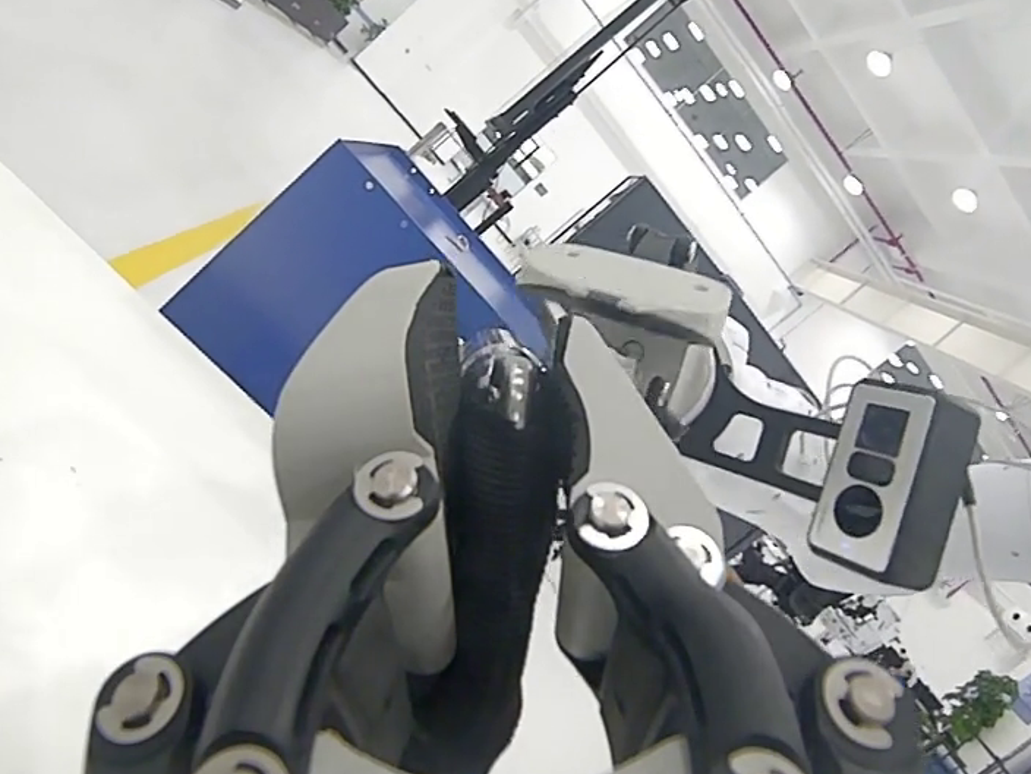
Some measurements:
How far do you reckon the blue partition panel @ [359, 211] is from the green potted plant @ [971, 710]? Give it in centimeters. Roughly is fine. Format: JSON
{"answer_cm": 783}
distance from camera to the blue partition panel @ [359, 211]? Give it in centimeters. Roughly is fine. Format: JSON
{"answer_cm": 68}
